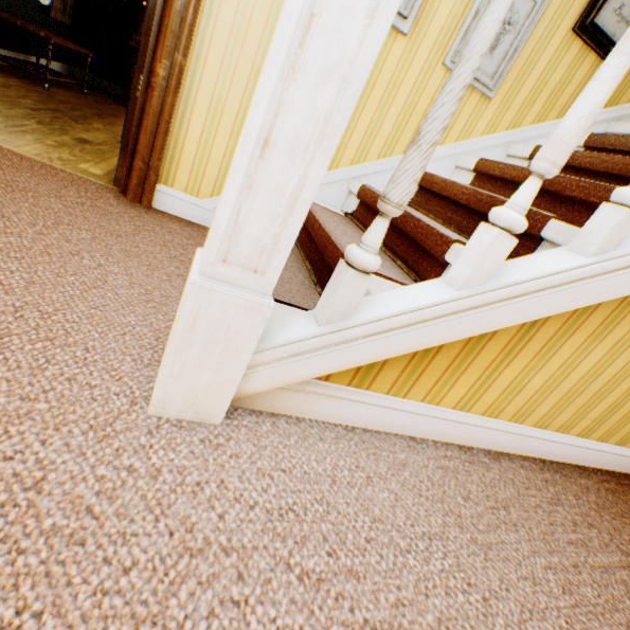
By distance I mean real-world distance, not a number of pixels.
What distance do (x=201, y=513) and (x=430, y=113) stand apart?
3.36ft

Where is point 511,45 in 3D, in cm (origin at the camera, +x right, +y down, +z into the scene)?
(126, -173, 217)

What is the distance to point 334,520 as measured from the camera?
0.90 m

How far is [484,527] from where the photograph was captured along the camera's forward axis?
111cm

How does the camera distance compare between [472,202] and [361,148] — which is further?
[361,148]

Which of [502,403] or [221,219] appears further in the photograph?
[502,403]

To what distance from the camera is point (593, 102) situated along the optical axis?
792 millimetres

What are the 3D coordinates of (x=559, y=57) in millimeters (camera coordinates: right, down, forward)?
(1647, -1737, 2286)

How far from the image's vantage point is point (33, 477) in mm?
676

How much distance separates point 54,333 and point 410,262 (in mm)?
1380

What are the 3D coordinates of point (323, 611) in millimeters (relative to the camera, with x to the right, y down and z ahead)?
(17, 612, 710)

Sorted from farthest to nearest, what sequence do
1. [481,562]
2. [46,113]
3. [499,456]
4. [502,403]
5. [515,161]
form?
[46,113]
[515,161]
[499,456]
[502,403]
[481,562]

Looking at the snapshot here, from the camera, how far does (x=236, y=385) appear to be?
3.04 ft

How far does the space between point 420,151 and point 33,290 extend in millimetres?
1256

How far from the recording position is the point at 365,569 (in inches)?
32.5

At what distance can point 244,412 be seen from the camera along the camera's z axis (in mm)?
1069

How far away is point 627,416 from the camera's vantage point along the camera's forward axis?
1654 millimetres

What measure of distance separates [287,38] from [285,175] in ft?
0.72

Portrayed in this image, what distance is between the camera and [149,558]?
652 mm

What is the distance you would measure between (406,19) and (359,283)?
198 centimetres

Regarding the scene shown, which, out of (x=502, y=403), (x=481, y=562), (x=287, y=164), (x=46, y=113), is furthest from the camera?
(x=46, y=113)

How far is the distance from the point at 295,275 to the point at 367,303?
2.12 feet

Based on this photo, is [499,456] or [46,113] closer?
[499,456]
